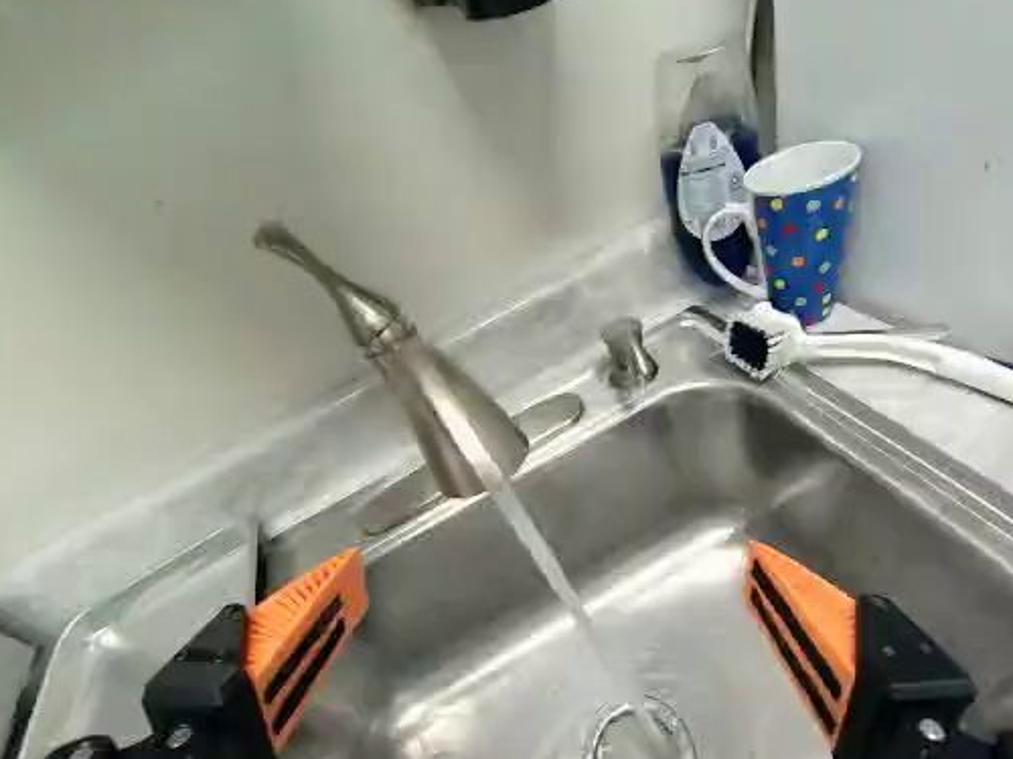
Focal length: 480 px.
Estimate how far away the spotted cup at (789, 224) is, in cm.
39.8
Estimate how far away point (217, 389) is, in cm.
46.6
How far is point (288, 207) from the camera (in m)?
0.406
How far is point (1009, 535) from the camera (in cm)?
29.7
